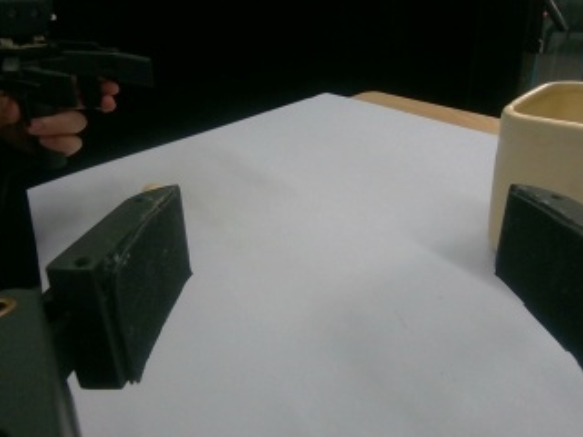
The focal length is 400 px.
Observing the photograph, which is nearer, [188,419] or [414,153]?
[188,419]

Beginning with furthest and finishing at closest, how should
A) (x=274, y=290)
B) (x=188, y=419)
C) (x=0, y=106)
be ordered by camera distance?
(x=0, y=106), (x=274, y=290), (x=188, y=419)

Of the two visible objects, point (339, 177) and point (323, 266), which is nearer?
point (323, 266)

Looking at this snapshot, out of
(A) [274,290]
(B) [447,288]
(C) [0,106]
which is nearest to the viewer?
(B) [447,288]

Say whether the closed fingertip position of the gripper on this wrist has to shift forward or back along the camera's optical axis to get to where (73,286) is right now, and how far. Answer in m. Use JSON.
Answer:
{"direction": "back", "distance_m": 0.042}

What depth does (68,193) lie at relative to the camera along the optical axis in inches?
20.12

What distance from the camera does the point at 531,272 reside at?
0.079 m

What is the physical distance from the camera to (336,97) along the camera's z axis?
708 millimetres

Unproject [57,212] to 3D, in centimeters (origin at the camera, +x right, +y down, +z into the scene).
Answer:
(-27.1, -0.8, 47.4)

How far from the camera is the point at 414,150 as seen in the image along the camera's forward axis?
1.551 feet

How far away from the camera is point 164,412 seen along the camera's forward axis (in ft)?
0.752

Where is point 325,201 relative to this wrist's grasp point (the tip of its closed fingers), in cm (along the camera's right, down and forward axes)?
(1.9, -2.4, 29.1)

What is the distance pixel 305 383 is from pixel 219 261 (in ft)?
0.485

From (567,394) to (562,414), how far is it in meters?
0.013

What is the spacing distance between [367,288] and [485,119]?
0.415 metres

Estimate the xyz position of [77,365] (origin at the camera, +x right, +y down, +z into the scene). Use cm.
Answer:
(-3.9, 2.7, 7.5)

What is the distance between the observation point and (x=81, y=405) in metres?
0.244

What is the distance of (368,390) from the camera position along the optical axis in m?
0.217

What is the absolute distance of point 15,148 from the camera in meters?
0.395

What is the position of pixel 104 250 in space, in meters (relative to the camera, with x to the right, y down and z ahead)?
(-0.034, 0.006, 0.075)

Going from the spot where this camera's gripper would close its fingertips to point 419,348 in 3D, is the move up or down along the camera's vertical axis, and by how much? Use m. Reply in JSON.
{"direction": "down", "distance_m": 0.072}

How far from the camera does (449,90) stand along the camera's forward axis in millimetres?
1394

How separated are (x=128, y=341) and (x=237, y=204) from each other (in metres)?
0.350

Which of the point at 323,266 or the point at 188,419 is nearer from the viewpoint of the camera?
the point at 188,419

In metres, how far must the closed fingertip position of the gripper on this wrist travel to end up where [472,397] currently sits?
0.148

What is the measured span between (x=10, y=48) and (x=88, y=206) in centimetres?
19.0

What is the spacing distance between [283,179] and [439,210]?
18.2 cm
